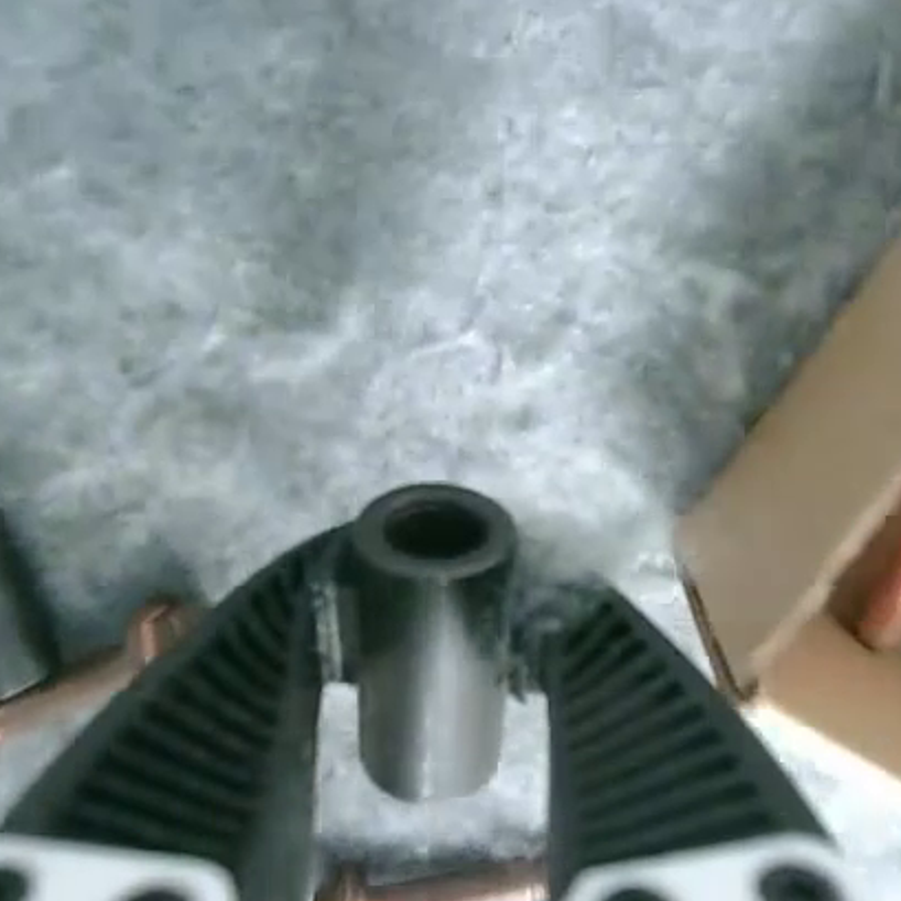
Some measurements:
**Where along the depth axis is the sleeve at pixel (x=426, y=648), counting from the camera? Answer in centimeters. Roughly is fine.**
approx. 11 cm

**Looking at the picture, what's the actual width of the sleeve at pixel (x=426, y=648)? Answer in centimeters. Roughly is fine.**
approx. 2 cm

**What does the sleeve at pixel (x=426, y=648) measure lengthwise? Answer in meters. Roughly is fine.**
approx. 0.04 m

